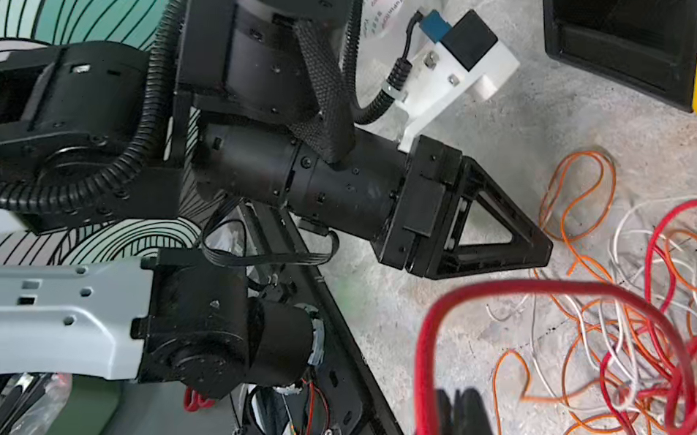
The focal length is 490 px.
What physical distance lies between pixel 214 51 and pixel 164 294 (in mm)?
212

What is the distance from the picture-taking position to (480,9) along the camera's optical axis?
451mm

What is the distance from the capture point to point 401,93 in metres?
0.289

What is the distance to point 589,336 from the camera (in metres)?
0.290

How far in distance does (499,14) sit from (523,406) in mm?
312

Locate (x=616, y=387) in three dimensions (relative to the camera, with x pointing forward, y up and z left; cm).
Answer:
(27.1, -9.0, -15.2)

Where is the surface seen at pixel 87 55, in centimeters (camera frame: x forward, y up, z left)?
(26.2, 7.6, 12.4)

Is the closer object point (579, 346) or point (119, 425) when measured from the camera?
point (579, 346)

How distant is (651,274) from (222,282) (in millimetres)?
301

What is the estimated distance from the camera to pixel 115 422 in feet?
2.426

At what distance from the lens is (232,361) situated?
0.402 meters

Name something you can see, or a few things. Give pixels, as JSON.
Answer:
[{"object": "red cable", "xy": [548, 284]}]

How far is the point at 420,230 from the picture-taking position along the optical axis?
0.820 ft

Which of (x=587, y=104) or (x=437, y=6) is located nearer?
(x=587, y=104)

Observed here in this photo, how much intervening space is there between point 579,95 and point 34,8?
54.6cm

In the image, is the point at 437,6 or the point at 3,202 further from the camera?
the point at 437,6

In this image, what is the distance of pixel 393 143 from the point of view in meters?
0.280

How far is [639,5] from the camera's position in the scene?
0.313 m
